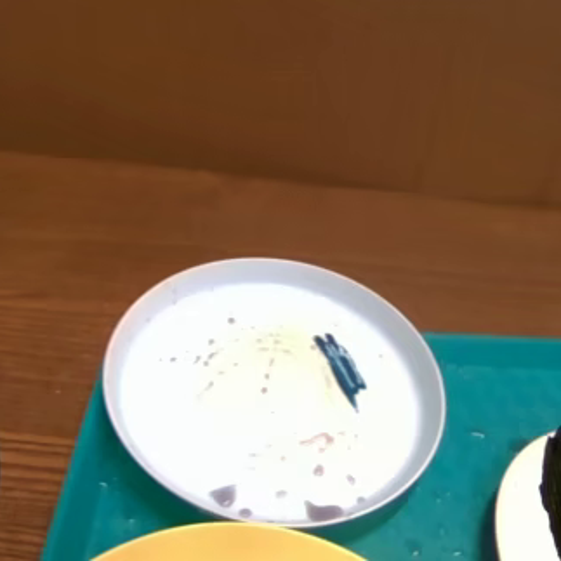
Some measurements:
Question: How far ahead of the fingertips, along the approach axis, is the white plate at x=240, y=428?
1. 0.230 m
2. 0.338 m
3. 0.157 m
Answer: 3.

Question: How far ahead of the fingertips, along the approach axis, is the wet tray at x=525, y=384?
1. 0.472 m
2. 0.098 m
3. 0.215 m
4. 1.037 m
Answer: 3.

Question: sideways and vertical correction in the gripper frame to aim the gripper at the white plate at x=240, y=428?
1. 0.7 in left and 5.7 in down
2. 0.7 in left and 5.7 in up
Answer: 1.

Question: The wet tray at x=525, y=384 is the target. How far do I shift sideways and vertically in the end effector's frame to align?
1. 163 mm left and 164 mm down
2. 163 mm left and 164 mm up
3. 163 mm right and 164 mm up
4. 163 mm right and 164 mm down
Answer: 4.

